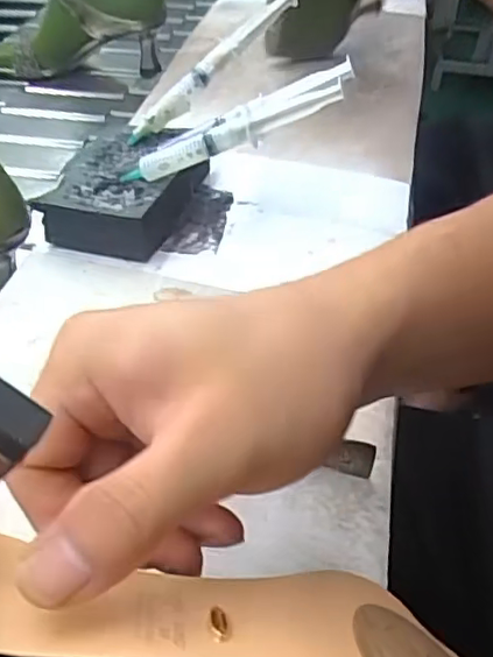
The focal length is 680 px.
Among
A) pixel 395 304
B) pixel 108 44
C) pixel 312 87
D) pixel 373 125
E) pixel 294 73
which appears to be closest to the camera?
pixel 395 304

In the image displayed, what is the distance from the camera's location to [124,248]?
45.1cm

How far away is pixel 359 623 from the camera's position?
0.687ft

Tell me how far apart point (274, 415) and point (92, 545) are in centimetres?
5.9

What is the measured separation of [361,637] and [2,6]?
115.3 cm

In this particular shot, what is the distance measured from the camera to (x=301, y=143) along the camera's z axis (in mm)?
577

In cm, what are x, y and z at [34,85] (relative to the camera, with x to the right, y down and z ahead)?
(-25.3, -28.7, 82.3)

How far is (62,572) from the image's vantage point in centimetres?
16.1

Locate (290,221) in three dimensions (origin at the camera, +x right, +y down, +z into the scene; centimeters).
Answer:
(3.2, -7.6, 50.1)

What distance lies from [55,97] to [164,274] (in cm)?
46.9

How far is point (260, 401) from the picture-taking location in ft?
0.60

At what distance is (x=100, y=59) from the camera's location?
0.86m

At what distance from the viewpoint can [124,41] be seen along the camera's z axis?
2.738 ft

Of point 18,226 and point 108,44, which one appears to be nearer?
point 18,226

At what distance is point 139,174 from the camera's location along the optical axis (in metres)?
0.47

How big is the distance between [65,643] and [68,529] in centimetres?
2.8

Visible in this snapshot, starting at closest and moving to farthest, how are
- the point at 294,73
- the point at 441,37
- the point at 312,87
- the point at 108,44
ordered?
the point at 312,87
the point at 294,73
the point at 108,44
the point at 441,37

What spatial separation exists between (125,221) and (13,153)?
0.33m

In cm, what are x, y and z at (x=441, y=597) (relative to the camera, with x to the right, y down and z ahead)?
(14.6, 20.1, 49.7)

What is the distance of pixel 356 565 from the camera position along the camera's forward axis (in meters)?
0.29

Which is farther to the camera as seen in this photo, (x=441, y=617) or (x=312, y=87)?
(x=441, y=617)

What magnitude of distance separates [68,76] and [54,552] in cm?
79.4

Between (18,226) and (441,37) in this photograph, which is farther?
(441,37)
